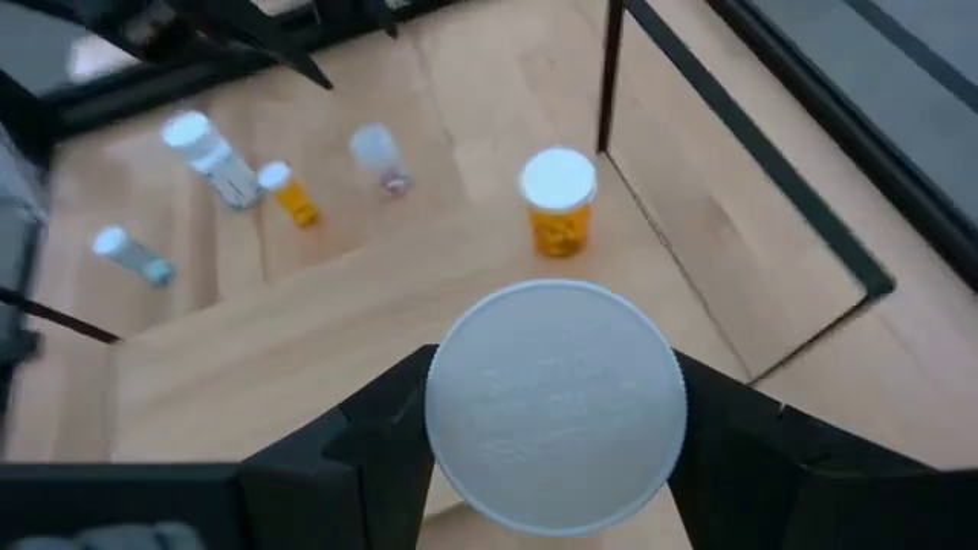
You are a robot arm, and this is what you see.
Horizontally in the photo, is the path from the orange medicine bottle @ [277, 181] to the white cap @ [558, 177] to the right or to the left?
right
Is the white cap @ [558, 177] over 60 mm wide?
no
